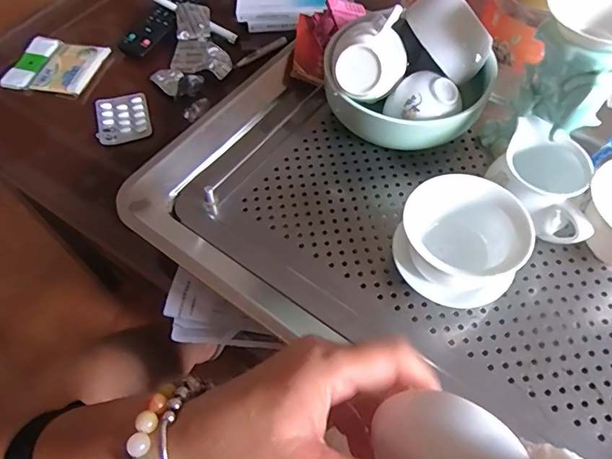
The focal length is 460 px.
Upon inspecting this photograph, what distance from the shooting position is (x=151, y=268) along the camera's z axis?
0.574 metres

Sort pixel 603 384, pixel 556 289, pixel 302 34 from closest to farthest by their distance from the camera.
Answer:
1. pixel 603 384
2. pixel 556 289
3. pixel 302 34

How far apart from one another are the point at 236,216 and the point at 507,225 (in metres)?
0.240

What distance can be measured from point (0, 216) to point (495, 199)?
1.180 metres

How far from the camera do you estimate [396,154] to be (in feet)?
1.551

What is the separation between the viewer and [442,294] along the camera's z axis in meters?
0.371

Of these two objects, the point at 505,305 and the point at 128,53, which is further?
the point at 128,53

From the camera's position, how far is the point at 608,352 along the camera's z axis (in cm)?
35.4

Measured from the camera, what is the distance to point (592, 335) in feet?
1.189

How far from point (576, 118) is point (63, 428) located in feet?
1.323

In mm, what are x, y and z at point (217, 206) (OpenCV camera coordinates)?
(-87, -23, 449)

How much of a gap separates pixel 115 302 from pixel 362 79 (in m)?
0.844

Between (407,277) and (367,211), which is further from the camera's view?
(367,211)

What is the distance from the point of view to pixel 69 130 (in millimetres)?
562

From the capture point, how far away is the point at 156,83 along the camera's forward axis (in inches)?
23.22

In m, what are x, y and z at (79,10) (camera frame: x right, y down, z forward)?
(-0.345, -0.334, 0.698)

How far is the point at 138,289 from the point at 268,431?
906 mm

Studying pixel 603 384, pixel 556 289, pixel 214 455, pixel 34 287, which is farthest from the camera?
pixel 34 287

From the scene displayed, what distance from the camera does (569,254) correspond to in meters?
0.405

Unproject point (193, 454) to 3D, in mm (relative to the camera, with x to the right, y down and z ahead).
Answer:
(-51, 102, 208)

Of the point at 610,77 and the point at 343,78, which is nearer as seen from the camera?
the point at 610,77

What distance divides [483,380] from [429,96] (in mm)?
249

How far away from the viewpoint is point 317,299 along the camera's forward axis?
0.392 m
